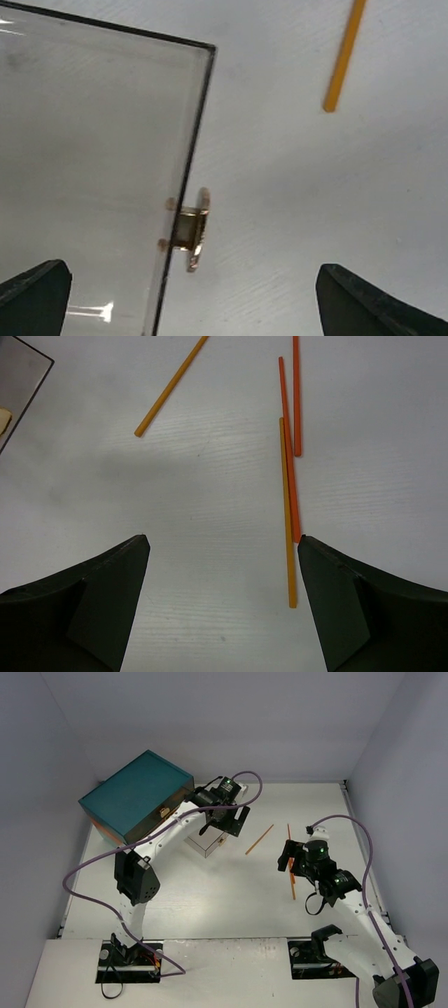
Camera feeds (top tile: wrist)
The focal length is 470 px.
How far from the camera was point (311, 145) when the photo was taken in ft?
0.999

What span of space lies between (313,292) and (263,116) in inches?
5.02

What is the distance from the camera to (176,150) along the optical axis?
30.4 centimetres

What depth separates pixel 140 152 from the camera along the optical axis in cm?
30.4

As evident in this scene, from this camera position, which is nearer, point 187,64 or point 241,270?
point 187,64

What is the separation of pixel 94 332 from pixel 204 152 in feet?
0.508

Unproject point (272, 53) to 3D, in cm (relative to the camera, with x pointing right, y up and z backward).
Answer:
(2.9, 6.8, -29.3)

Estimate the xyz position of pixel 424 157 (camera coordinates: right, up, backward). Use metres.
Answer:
(0.128, 0.006, -0.306)

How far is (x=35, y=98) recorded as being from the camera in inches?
11.67

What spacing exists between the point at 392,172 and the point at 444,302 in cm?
10.5

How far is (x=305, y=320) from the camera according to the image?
329mm

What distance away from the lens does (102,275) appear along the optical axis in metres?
0.321

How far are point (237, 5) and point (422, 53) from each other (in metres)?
0.114

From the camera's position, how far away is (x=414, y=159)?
0.307 metres

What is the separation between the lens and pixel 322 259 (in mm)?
320

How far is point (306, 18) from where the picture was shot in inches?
11.37

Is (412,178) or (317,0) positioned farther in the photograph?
(412,178)

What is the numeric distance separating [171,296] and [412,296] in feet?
0.557

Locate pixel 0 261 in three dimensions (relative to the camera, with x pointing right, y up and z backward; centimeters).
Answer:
(-15.7, -6.5, -31.9)

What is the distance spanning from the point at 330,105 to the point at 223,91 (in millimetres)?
67
